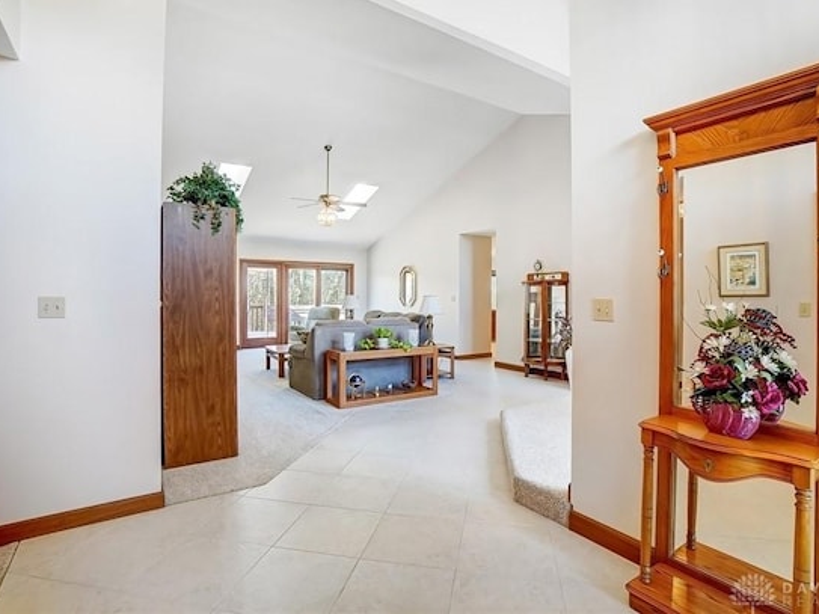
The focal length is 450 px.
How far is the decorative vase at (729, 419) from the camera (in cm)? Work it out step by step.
Endpoints: (699, 413), (760, 424)
Actual span ≈ 21.2 cm
Span in pixels = √((760 − 699)² + (424 − 413)²) = 62 px
Distance = focal length × actual span ÷ span in pixels = 450 × 21.2 ÷ 62 = 153.9 cm
